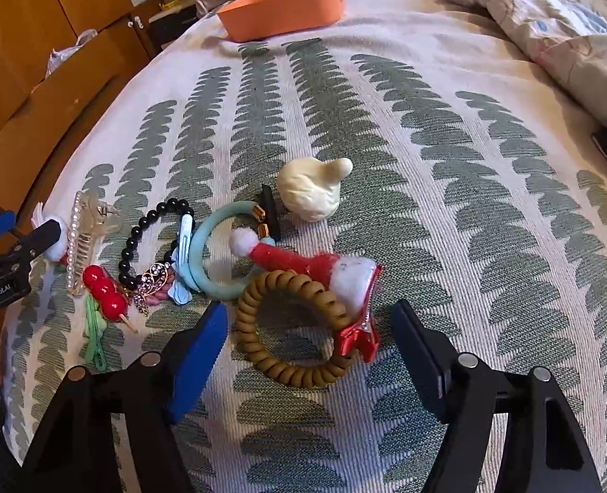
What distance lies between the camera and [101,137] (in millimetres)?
275

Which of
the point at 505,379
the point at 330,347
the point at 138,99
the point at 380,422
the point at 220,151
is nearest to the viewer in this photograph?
the point at 505,379

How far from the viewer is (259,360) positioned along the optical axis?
122 millimetres

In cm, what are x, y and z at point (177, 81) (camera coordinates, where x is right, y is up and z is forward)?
(-17.5, 22.4, 30.9)

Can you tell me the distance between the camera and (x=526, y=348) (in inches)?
3.77

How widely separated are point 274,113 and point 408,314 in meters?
0.20

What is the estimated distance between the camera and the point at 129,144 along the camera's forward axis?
25.4cm

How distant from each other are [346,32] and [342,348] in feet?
1.24

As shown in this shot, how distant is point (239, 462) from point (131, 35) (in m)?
1.77

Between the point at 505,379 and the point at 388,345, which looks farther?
the point at 388,345

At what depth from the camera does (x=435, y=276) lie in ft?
0.39

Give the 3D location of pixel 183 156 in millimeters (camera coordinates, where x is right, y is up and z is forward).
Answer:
(-107, 79, 224)

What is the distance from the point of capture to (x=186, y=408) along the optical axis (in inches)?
2.75

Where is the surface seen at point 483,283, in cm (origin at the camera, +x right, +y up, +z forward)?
(8.5, -1.9, 11.3)

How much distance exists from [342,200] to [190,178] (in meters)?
0.13

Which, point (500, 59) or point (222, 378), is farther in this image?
point (500, 59)

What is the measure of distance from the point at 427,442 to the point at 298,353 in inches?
2.91

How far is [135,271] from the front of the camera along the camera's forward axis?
0.588 feet

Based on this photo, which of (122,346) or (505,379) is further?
(122,346)

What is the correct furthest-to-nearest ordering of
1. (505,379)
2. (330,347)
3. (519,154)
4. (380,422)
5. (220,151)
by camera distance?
(220,151), (519,154), (330,347), (380,422), (505,379)

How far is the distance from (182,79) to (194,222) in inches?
10.47

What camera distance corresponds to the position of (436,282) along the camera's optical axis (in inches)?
4.67

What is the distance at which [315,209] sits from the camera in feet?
0.42
